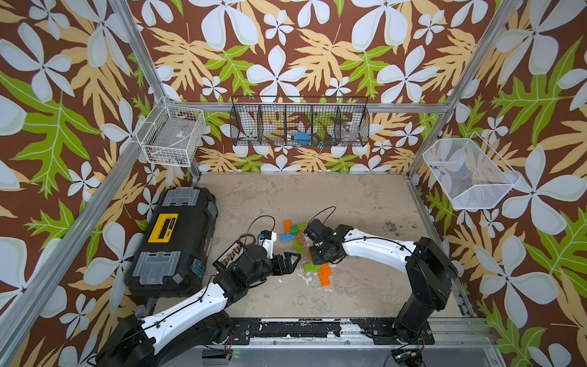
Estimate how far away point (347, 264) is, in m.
0.917
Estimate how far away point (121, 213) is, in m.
0.717
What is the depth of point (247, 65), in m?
0.835
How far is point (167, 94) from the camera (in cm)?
92.6
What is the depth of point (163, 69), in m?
0.846
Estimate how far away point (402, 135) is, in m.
1.084
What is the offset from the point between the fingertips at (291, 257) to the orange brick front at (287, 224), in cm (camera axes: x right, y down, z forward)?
-1.9, -9.2, 21.3
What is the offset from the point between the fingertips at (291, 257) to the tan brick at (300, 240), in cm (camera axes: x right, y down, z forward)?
3.7, -2.7, 15.7
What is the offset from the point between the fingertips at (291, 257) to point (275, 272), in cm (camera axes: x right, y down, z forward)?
-4.9, 2.3, -8.6
